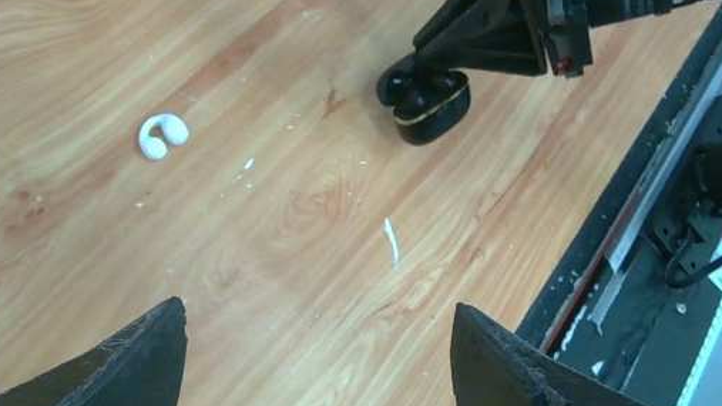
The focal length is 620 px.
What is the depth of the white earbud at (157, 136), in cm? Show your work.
Physical size ≈ 2.8 cm
Edge pixels: (140, 149), (181, 119)
Size in the image = √((181 - 140)² + (149 - 119)²) = 51 px
Depth = focal length × physical size / size in the image = 620 × 2.8 / 51 = 34.0 cm
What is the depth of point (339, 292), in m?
0.383
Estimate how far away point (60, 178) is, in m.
0.326
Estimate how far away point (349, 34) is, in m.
0.423
